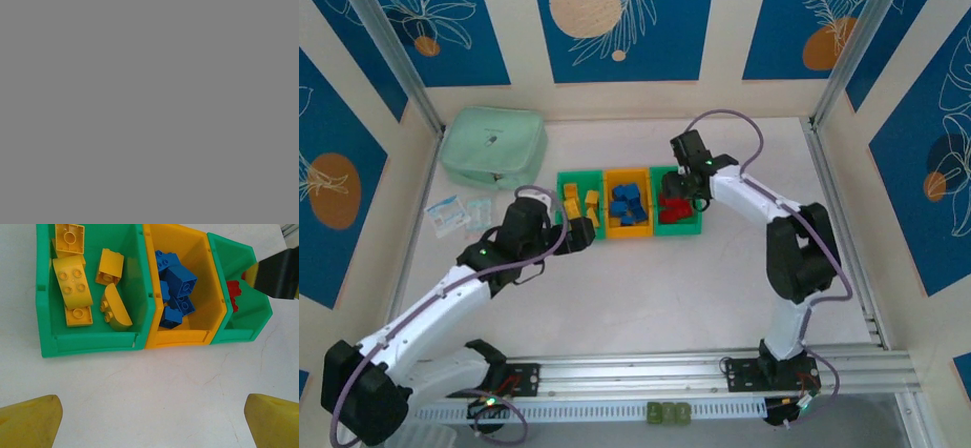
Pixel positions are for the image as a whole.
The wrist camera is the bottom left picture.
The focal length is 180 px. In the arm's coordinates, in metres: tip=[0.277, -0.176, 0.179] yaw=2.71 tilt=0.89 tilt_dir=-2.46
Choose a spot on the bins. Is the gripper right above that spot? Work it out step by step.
Bins: pixel (94, 343)
Spot straight below the gripper: (91, 400)
Error right in the image ≈ -0.010 m
Error up in the image ≈ 0.064 m
Image right, in the arm's axes = (cos(yaw), sin(yaw)) = (cos(2.71), sin(2.71)) = (-0.908, 0.418)
Image up, in the arm's axes = (-sin(yaw), cos(yaw)) = (-0.418, -0.908)
Move = error right × image right + error up × image up = -0.010 × (-0.908, 0.418) + 0.064 × (-0.418, -0.908) = (-0.018, -0.062) m
New position = tip + move = (0.277, -0.176) + (-0.018, -0.062) = (0.259, -0.238) m
Distance to move = √((-0.018)² + (-0.062)²) = 0.065 m
Lined up (within 0.02 m)? 0.065 ≥ 0.02, so no
